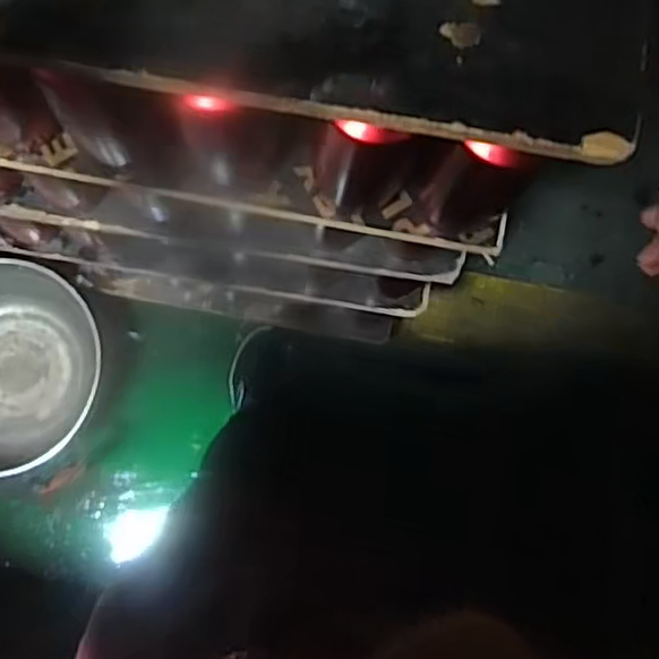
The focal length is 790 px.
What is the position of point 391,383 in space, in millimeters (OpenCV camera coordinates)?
(123, 107, 1625)

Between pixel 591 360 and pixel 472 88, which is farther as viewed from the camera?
pixel 591 360

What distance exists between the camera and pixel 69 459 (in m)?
1.192

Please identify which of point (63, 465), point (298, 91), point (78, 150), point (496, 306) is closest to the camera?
point (298, 91)

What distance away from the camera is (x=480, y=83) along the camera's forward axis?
1.506ft

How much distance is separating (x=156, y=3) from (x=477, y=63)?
19.4 centimetres

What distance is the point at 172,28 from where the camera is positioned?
454 mm

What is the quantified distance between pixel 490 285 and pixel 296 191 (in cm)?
87.2

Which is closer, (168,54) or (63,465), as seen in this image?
(168,54)

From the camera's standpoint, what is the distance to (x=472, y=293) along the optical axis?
1.494m

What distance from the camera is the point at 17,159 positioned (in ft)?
2.202

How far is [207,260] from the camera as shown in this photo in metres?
1.091

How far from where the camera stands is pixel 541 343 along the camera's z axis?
1515 mm

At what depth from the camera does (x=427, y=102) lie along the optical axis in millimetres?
454

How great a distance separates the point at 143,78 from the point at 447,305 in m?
1.121

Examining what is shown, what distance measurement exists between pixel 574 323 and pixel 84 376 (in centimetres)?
88.7

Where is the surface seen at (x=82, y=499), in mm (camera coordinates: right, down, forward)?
(-425, 292, 1360)

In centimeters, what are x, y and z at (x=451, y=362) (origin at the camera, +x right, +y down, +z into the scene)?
(23.5, 6.3, 156.6)

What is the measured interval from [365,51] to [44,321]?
102.0cm

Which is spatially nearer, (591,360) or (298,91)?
(298,91)

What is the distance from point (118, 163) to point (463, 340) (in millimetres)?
983

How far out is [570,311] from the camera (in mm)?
1500

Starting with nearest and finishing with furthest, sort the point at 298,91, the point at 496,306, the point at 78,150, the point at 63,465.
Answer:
the point at 298,91 → the point at 78,150 → the point at 63,465 → the point at 496,306
